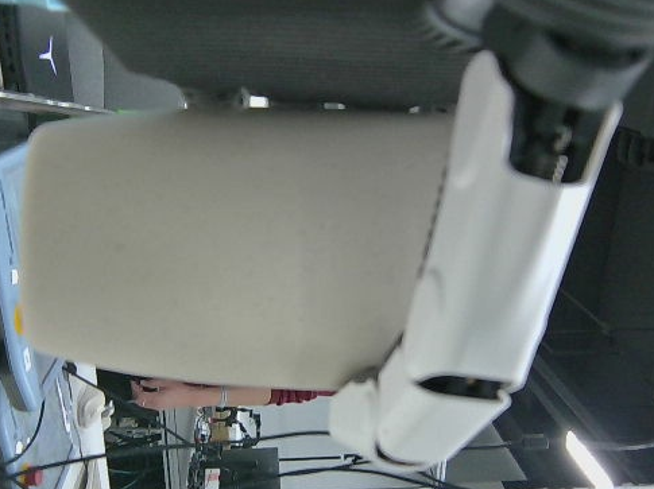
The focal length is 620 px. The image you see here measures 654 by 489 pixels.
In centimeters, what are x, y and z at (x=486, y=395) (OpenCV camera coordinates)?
(2.2, 2.1, 8.7)

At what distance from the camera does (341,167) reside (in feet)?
0.328

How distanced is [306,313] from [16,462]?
2.796 feet

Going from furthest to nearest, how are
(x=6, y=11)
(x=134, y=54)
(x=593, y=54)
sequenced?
(x=6, y=11), (x=134, y=54), (x=593, y=54)

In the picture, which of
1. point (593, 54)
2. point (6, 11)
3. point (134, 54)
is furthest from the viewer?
point (6, 11)

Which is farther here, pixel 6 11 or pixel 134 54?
pixel 6 11

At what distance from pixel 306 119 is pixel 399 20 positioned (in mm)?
28

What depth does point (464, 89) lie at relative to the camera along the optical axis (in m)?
0.078

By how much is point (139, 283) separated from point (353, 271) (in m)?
0.035

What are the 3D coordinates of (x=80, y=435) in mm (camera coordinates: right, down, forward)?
(-470, 365, 1155)

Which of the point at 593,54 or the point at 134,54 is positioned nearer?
the point at 593,54

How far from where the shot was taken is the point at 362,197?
0.099m

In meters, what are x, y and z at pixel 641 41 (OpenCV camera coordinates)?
(0.031, -0.020, 0.064)

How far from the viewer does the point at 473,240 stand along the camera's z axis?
7.8 centimetres

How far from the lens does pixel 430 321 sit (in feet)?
0.277

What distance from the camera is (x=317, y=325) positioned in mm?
99

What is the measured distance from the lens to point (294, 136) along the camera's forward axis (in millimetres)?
102

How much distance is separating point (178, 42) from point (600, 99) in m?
0.056

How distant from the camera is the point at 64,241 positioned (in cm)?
10.3

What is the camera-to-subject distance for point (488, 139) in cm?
7.3

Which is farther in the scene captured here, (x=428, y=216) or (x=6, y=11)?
(x=6, y=11)

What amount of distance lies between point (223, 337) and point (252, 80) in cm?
4.1
